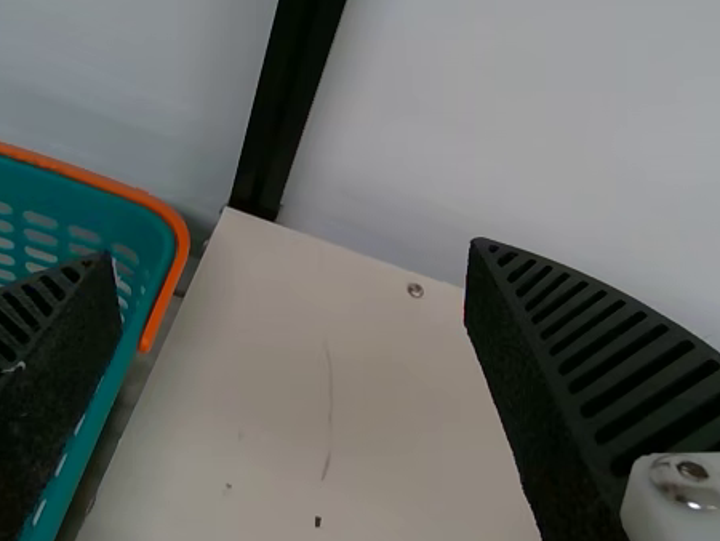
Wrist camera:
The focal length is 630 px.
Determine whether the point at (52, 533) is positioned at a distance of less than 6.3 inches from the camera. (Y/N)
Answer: N
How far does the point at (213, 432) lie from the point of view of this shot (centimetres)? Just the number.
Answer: 41.8
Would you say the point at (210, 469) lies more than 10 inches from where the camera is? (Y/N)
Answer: Y
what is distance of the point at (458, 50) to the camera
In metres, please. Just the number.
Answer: 0.468
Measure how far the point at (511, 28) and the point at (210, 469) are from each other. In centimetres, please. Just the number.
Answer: 37.0
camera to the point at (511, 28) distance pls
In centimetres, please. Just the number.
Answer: 45.0
